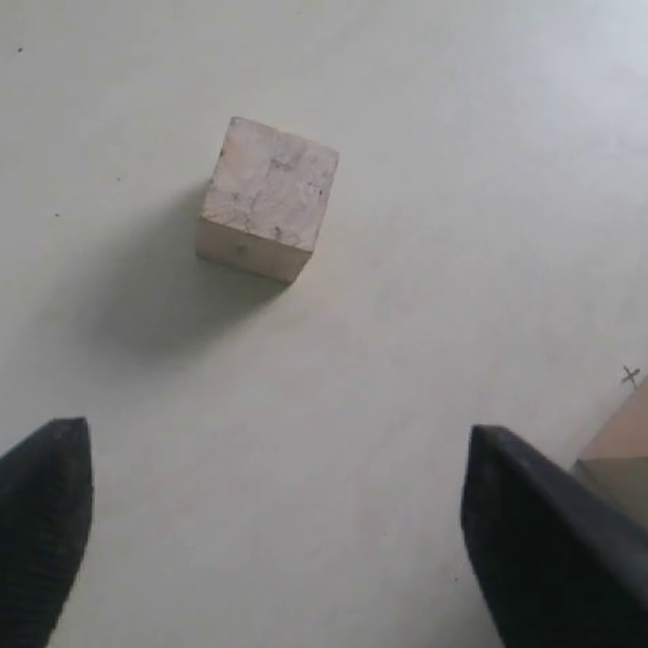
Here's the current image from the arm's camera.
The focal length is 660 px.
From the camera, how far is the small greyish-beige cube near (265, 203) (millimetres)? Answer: 216 mm
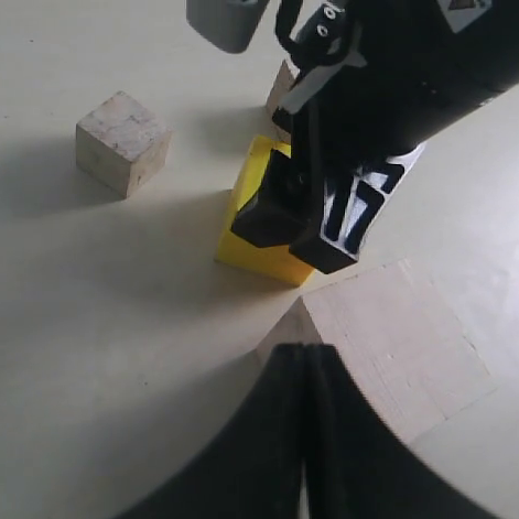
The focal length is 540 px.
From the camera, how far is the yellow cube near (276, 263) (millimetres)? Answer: 334 mm
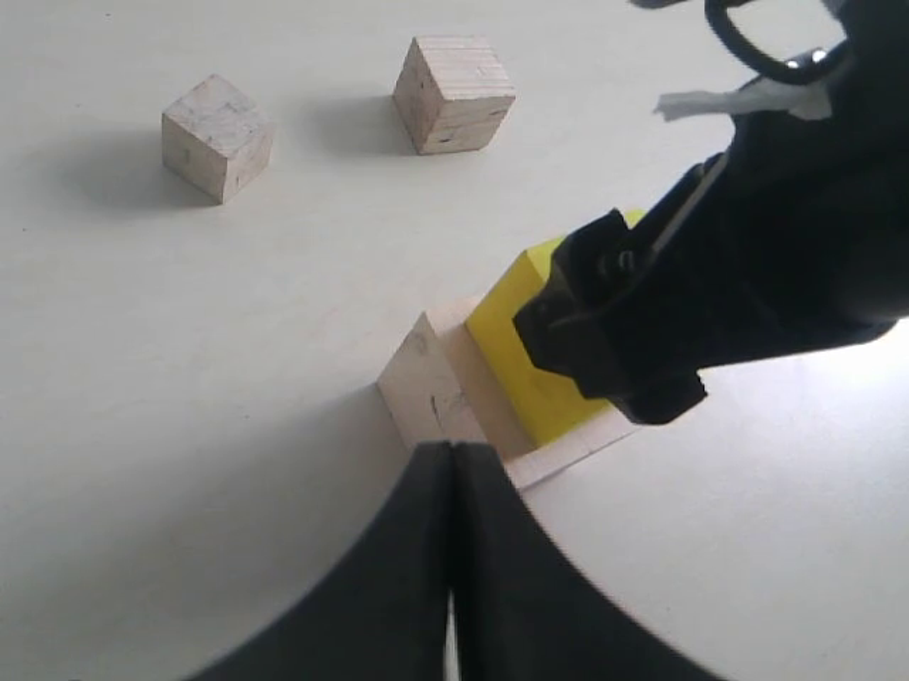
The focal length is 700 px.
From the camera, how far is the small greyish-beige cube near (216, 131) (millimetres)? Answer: 343 mm
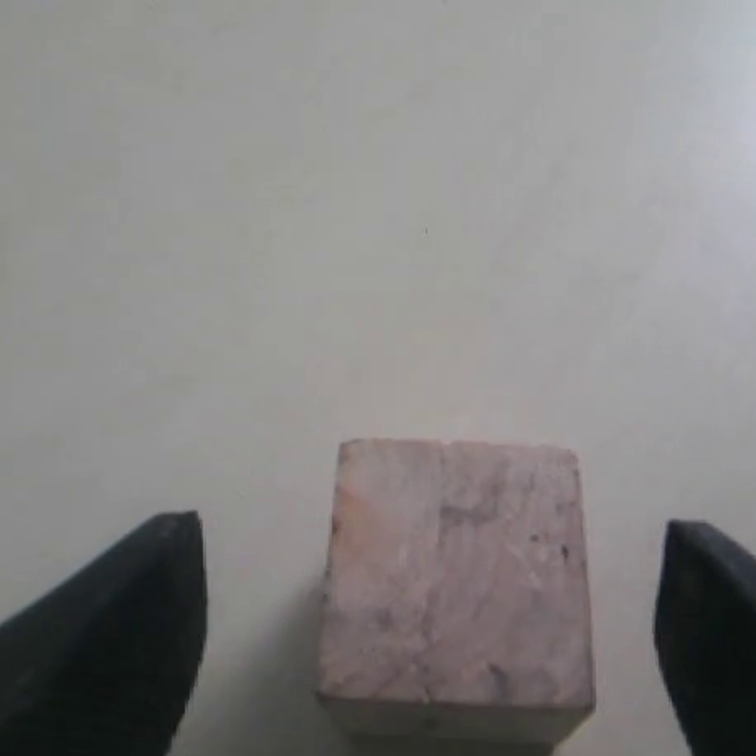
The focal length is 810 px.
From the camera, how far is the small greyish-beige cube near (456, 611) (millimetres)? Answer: 117 mm
